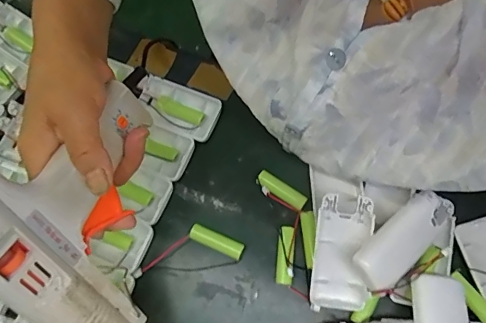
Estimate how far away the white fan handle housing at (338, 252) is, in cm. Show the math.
Opposite edges: (346, 195), (337, 310)
Actual span: about 9.6 cm
Span in the image = sqrt((346 - 337)^2 + (310 - 195)^2) = 115 px
Focal length: about 420 px
Depth = focal length * actual span / span in the image = 420 * 9.6 / 115 = 35.1 cm
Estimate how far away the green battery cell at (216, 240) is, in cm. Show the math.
Opposite edges: (190, 229), (242, 254)
Actual span: about 5.2 cm
Span in the image = sqrt((242 - 190)^2 + (254 - 229)^2) = 58 px
Depth = focal length * actual span / span in the image = 420 * 5.2 / 58 = 37.7 cm
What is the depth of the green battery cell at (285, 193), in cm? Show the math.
Opposite edges: (257, 176), (303, 206)
Actual span: about 5.1 cm
Span in the image = sqrt((303 - 257)^2 + (206 - 176)^2) = 55 px
Depth = focal length * actual span / span in the image = 420 * 5.1 / 55 = 38.9 cm
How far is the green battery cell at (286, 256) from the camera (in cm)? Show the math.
Opposite edges: (286, 225), (283, 285)
Actual span: about 5.3 cm
Span in the image = sqrt((286 - 283)^2 + (285 - 225)^2) = 60 px
Depth = focal length * actual span / span in the image = 420 * 5.3 / 60 = 37.1 cm
